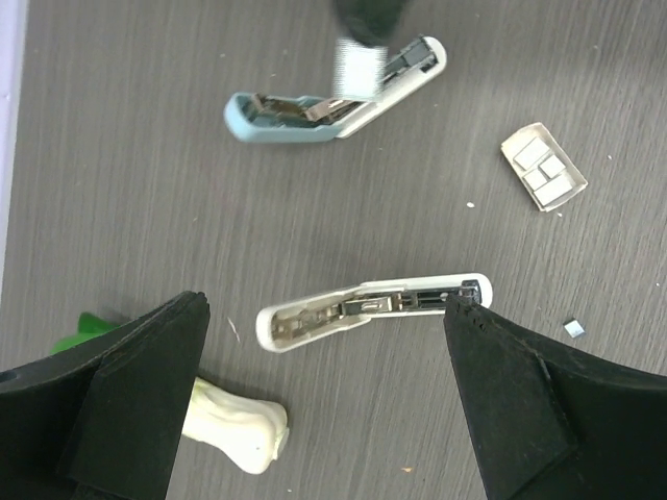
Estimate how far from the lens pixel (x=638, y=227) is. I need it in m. 0.278m.
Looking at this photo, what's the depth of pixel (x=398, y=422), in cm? 34.2cm.
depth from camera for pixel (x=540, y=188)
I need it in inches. 11.5in.
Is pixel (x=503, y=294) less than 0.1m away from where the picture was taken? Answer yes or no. No.
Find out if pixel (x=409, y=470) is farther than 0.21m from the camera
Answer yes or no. Yes.
